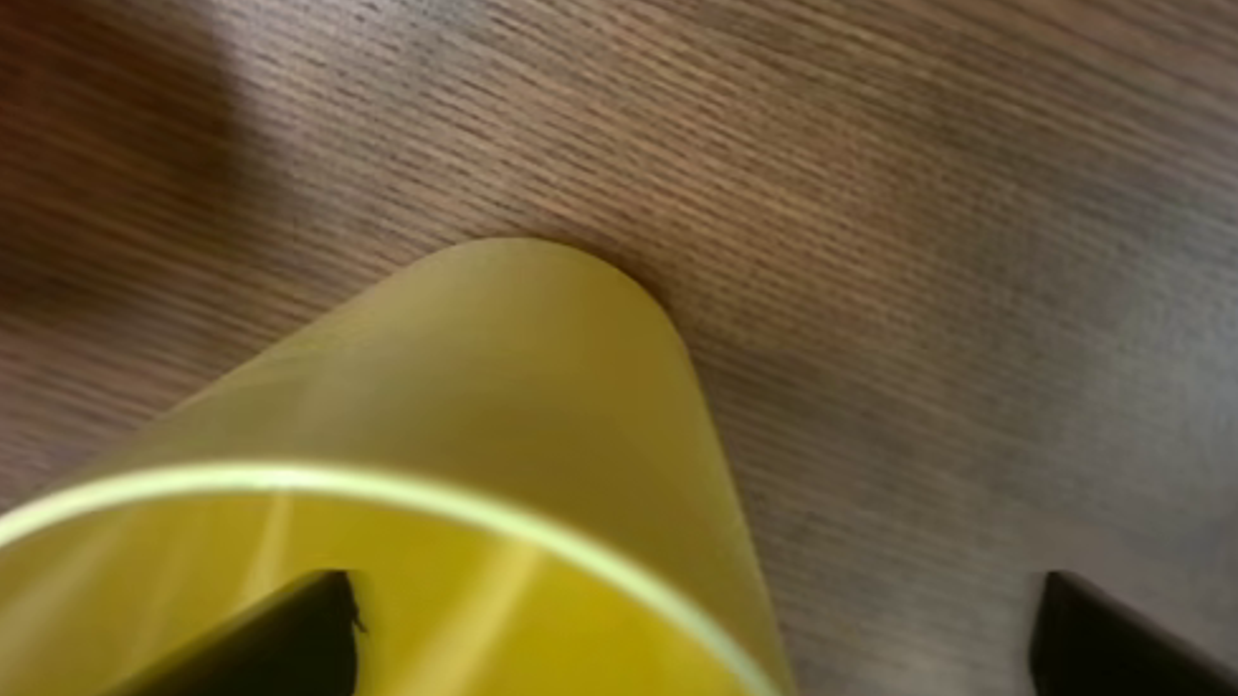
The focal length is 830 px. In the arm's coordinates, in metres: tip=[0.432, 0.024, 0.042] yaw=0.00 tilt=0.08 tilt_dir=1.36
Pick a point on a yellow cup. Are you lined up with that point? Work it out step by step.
Yellow cup: pixel (459, 449)
Spot straight below the gripper: (690, 399)
Offset right in the image ≈ -0.016 m
Offset up in the image ≈ 0.038 m (measured in the arm's xy plane; from this camera angle, the point appears below the landing spot)
Image right, in the arm's axes = (cos(yaw), sin(yaw)) = (cos(0.00), sin(0.00)) = (1.000, 0.000)
Image up, in the arm's axes = (-sin(yaw), cos(yaw)) = (0.000, 1.000)
Move = offset right · image right + offset up · image up = -0.016 · (1.000, 0.000) + 0.038 · (0.000, 1.000) = (-0.016, 0.038) m
New position = tip + move = (0.432, 0.024) + (-0.016, 0.038) = (0.416, 0.062) m
Distance to move = √((-0.016)² + 0.038²) = 0.041 m
Lined up (within 0.02 m)? 0.041 ≥ 0.02, so no
